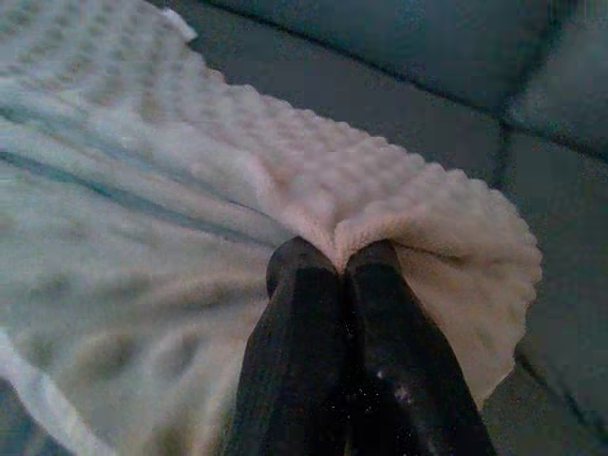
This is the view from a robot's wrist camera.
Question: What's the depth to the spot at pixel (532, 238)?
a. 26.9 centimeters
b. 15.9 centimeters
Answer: b.

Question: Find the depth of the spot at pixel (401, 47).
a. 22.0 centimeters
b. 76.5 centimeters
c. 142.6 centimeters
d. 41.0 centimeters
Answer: d.

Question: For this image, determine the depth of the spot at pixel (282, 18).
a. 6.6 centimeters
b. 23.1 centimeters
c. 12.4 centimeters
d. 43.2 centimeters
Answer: d.

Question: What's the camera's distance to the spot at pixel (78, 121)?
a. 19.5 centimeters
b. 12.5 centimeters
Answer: b.

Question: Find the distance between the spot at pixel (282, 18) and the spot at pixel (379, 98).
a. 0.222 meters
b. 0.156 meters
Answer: b.

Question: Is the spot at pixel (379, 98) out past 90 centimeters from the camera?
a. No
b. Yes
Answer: a.

